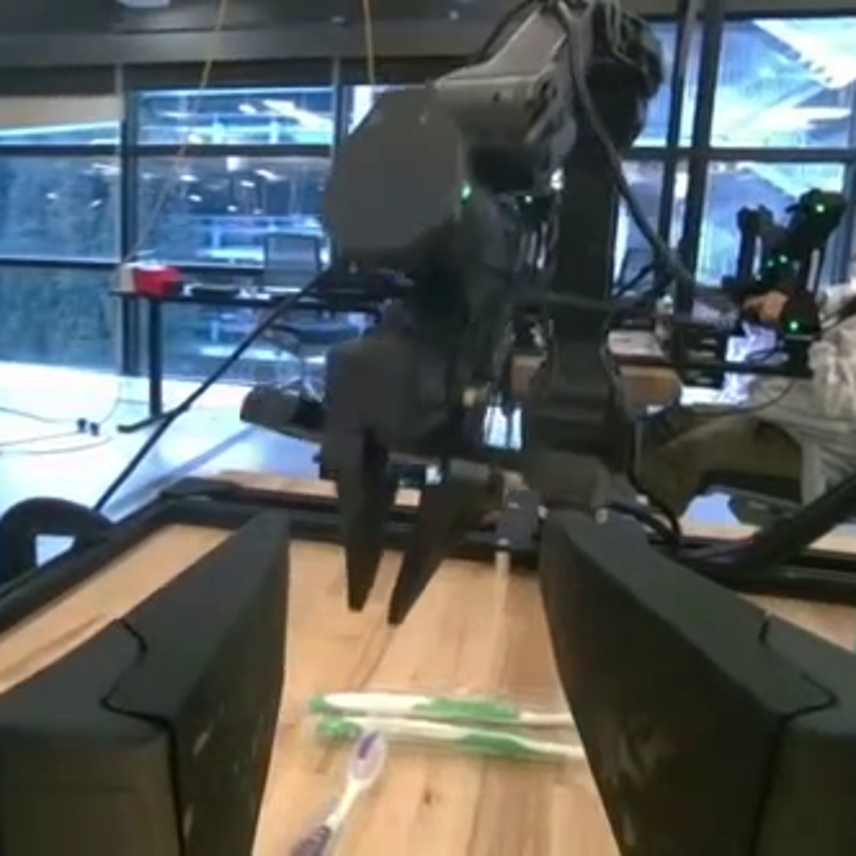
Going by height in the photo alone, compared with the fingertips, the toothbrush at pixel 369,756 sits lower.
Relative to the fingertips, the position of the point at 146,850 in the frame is lower.
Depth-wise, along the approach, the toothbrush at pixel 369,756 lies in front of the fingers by 25cm.
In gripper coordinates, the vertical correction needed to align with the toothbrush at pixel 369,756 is 27cm down.
